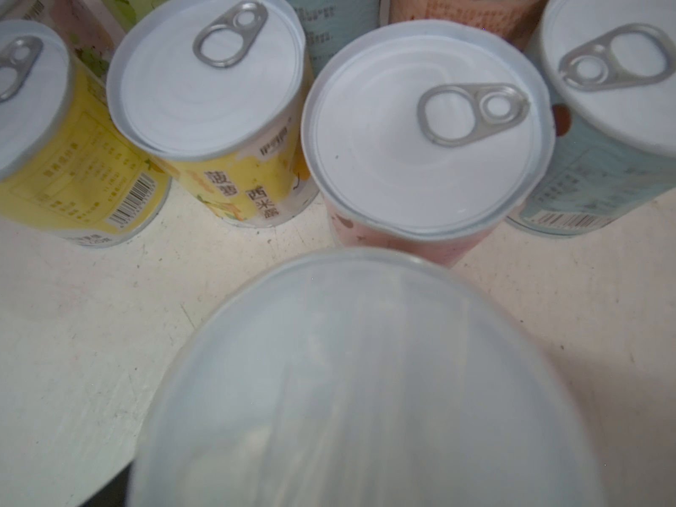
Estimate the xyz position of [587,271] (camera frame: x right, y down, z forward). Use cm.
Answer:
(11.3, 0.8, 13.1)

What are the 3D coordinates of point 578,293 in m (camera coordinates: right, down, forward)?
(0.108, 0.017, 0.128)

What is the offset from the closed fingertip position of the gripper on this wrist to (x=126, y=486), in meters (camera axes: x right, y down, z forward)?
(-0.043, -0.003, -0.034)

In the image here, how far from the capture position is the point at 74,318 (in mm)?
148

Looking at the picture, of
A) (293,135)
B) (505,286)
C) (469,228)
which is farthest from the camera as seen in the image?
(505,286)

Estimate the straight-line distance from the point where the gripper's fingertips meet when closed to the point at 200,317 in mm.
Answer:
83

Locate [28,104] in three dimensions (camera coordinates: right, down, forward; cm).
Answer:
(-11.9, -5.4, 10.8)

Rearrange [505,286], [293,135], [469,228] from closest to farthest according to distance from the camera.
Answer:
[469,228], [293,135], [505,286]

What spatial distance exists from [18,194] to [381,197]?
0.137 metres

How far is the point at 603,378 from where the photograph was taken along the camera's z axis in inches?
4.69

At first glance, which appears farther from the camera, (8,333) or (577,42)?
(8,333)

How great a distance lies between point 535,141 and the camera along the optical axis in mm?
84

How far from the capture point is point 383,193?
8.5 centimetres

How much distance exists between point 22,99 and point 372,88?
13.5 centimetres

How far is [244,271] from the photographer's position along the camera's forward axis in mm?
145

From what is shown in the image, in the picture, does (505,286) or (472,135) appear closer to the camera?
(472,135)

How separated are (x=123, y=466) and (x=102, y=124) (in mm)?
141

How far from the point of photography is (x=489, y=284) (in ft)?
0.436

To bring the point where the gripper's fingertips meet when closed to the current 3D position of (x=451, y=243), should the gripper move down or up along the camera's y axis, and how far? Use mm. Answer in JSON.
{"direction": "up", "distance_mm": 53}

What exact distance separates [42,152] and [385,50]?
129mm

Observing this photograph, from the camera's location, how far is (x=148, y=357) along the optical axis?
5.45 inches

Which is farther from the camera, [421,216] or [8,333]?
[8,333]

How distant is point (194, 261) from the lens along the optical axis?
0.491ft

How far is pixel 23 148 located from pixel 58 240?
8.2 centimetres

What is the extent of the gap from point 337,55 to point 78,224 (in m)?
0.137

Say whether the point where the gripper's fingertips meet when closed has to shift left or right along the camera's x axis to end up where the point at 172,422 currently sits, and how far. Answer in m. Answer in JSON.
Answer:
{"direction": "left", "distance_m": 0.029}

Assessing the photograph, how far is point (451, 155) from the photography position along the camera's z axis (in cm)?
8.6
